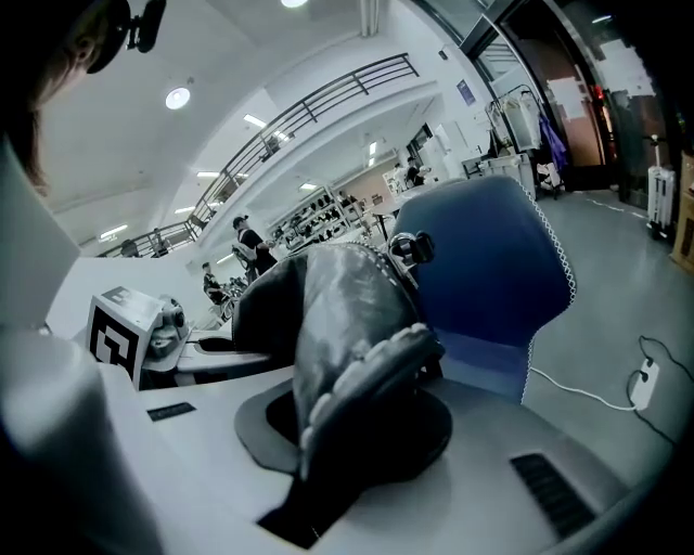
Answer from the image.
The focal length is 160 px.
What's the camera's distance to the point at (486, 314)?
Options: 0.17 meters | 0.32 meters
0.32 meters
For my depth test, please say which of the point at (234, 204) and the point at (446, 323) is the farther object.
Options: the point at (234, 204) | the point at (446, 323)
the point at (234, 204)
What depth would a depth sensor at the camera report for the point at (436, 241)?
Options: 0.54 meters | 0.85 meters | 0.35 meters
0.35 meters
which one is more distant the point at (231, 186) or the point at (468, 144)
Options: the point at (468, 144) | the point at (231, 186)
the point at (231, 186)
Depth reading at the point at (238, 197)?
Options: 3.52 meters | 5.93 meters | 2.09 meters
3.52 meters
How far off is the point at (446, 323) from the point at (468, 144)?
Options: 4.23 meters | 9.04 meters | 19.32 meters | 41.30 meters
4.23 meters
what's the real distance the point at (238, 197) to the point at (234, 204)
Options: 0.11 meters | 0.23 meters
0.23 meters
